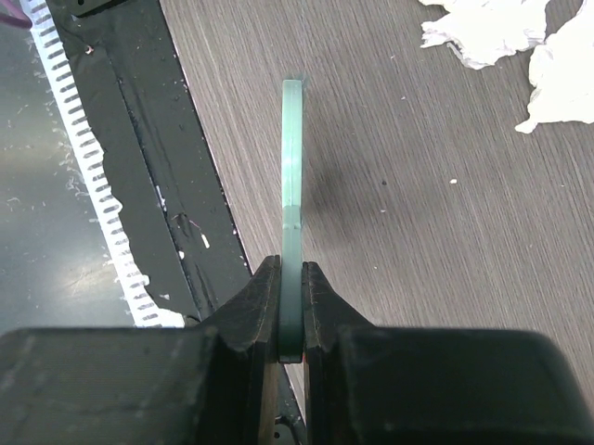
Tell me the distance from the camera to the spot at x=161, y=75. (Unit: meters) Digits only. 0.326
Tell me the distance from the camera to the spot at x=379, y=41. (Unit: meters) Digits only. 0.297
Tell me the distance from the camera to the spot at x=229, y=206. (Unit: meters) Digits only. 0.329
